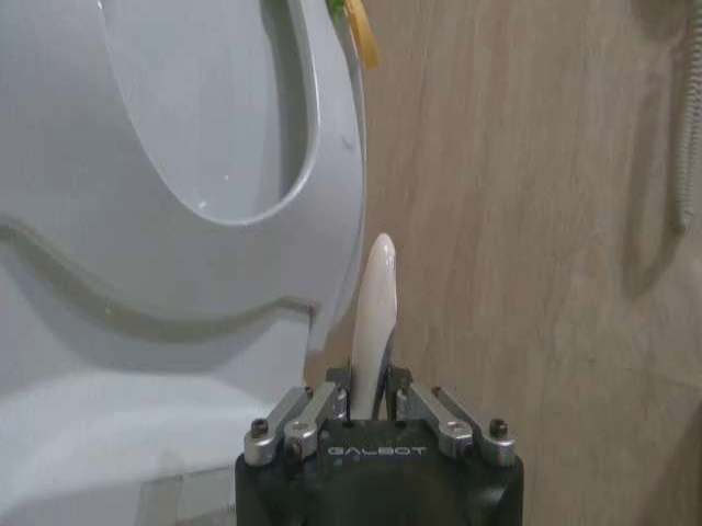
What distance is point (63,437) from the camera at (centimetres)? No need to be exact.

24 centimetres, roughly.

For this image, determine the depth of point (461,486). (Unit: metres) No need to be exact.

Roughly 0.11 metres.

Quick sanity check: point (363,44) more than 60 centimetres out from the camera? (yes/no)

No.

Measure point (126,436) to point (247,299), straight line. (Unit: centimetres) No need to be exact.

Roughly 13 centimetres in a straight line.

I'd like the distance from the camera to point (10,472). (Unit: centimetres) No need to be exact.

Depth: 21 centimetres.

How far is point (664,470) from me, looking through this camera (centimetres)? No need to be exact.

46 centimetres, roughly.

